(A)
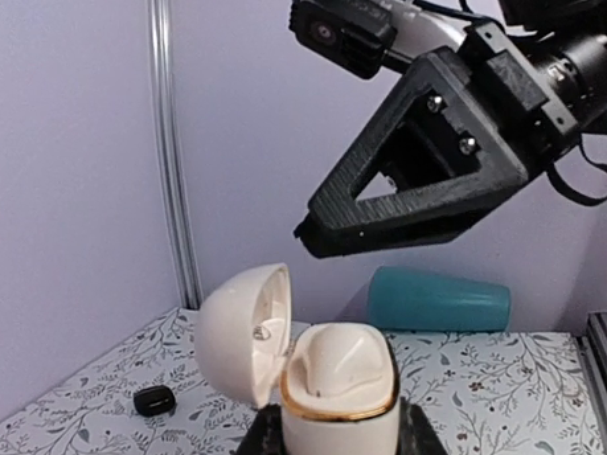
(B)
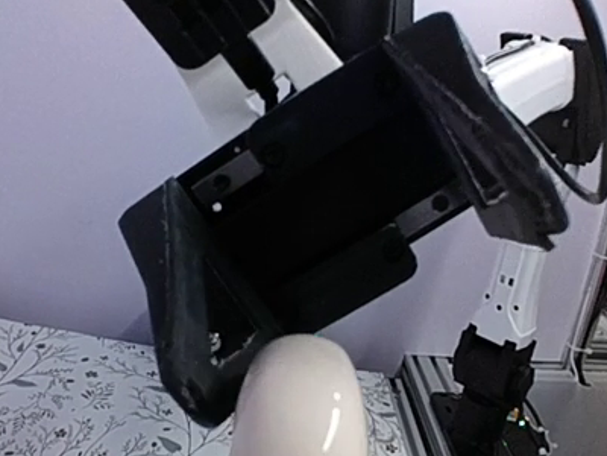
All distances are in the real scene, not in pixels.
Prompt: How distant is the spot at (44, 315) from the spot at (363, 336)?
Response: A straight line from the spot at (363, 336) to the spot at (44, 315) would be 51 centimeters long.

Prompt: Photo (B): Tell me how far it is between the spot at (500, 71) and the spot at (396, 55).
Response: The 3D distance between the spot at (500, 71) and the spot at (396, 55) comes to 26 centimeters.

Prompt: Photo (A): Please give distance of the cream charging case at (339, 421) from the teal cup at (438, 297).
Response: Straight-line distance, the cream charging case at (339, 421) to the teal cup at (438, 297): 62 centimeters.

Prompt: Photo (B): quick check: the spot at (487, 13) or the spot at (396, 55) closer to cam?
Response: Between the spot at (487, 13) and the spot at (396, 55), the one more in the foreground is the spot at (396, 55).

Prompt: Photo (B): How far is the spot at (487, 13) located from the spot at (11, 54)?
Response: The real-world distance between the spot at (487, 13) and the spot at (11, 54) is approximately 69 centimeters.

